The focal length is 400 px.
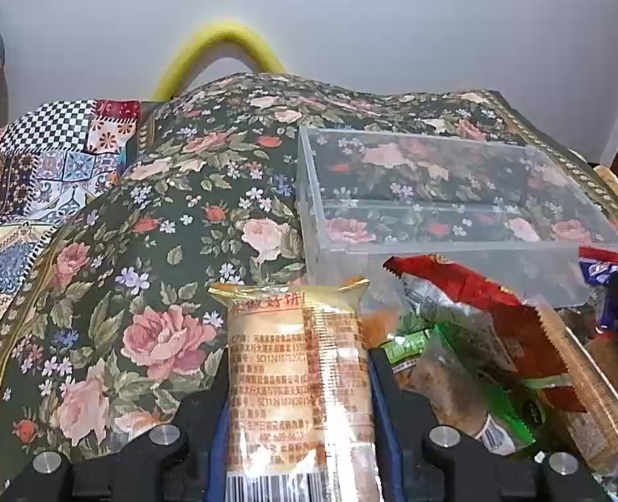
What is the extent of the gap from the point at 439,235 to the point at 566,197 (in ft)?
0.44

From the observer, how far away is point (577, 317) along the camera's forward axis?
11.02 inches

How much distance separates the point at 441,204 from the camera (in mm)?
394

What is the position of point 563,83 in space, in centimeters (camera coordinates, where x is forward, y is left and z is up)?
(156.7, -125.2, 82.9)

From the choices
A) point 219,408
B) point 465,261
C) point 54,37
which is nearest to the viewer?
point 219,408

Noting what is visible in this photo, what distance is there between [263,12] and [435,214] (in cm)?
119.9

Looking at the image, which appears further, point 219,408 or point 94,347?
point 94,347

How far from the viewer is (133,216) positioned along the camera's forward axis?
1.112 feet

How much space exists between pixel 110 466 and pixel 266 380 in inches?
1.70

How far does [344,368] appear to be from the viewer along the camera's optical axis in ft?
0.32

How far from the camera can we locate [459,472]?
0.205ft

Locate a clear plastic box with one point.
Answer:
[438,201]

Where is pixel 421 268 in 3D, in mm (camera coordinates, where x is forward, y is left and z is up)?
(220, -63, -9)

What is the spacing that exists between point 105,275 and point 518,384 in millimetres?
294

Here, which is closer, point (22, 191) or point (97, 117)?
point (22, 191)

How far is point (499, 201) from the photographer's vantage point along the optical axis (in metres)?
0.41

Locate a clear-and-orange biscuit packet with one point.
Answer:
[300, 424]

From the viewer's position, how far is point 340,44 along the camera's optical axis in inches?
53.24

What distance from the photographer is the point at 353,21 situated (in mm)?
1299
